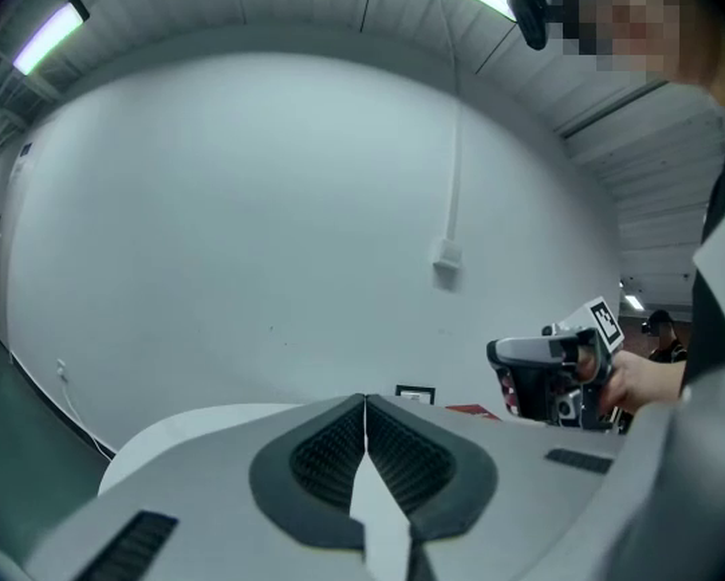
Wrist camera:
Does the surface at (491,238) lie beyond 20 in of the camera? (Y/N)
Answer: Y.
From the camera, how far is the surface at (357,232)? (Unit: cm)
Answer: The surface at (357,232) sits about 64.2 cm away.
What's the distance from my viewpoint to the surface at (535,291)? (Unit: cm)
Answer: Depth: 78.6 cm.
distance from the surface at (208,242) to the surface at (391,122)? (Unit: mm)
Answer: Around 808 mm.
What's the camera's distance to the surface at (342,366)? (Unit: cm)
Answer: That's 62.3 cm.
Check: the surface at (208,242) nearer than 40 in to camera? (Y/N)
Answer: Y.
